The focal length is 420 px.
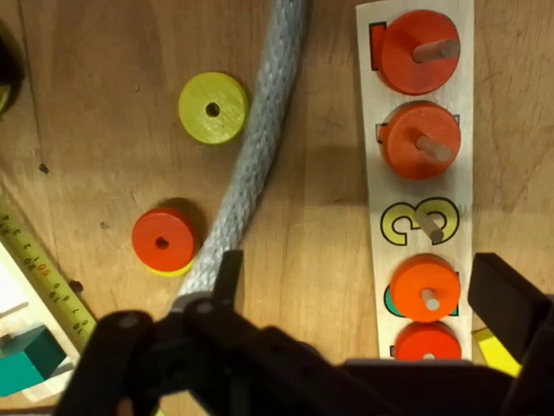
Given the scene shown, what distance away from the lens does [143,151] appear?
0.789 ft

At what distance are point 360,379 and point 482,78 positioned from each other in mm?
184

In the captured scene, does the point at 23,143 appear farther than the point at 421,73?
Yes

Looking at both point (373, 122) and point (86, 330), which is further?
point (86, 330)

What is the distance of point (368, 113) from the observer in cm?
21.3

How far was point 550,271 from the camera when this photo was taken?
9.57 inches

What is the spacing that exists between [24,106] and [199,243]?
12.3 cm

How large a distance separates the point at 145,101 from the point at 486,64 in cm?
17.9

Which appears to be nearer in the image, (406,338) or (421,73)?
(421,73)

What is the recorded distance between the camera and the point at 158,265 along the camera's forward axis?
239 millimetres

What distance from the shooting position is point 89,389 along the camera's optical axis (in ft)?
0.28

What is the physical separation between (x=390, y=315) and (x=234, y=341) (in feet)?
0.56

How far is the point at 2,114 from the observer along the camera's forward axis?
0.787 ft

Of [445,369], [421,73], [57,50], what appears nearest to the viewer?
[445,369]

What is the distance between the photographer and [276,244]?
251 mm

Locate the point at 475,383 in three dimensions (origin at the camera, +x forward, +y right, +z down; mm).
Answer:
(89, 42, 37)

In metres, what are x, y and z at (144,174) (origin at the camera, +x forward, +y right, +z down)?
(0.245, -0.076, -0.019)

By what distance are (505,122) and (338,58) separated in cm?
9.4

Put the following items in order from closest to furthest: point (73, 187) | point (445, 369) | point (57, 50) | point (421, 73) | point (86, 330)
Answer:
point (445, 369), point (421, 73), point (57, 50), point (73, 187), point (86, 330)

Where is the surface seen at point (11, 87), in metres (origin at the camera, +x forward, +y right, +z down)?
(0.234, -0.146, -0.066)

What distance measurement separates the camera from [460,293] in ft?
0.78

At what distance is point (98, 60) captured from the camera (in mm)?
228

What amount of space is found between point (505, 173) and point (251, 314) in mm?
169
